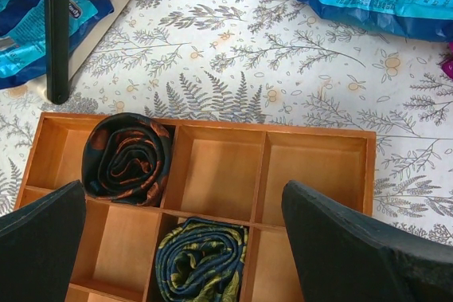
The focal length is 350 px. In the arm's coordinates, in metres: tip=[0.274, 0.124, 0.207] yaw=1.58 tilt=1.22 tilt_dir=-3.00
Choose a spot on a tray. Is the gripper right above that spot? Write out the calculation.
Tray: at (236, 160)
Going straight down, the gripper lands at: (247, 222)
Gap right in the image ≈ -0.014 m
Gap up in the image ≈ 0.067 m
Image right, in the arm's axes = (cos(yaw), sin(yaw)) = (cos(1.58), sin(1.58)) = (-0.009, 1.000)
Image up, in the arm's axes = (-sin(yaw), cos(yaw)) = (-1.000, -0.009)
Move = gap right × image right + gap up × image up = -0.014 × (-0.009, 1.000) + 0.067 × (-1.000, -0.009) = (-0.067, -0.015) m
Goal = tip + move = (0.274, 0.124) + (-0.067, -0.015) = (0.207, 0.109) m
Distance to move = √((-0.067)² + (-0.015)²) = 0.069 m
Lined up (within 0.02 m)? 0.069 ≥ 0.02, so no
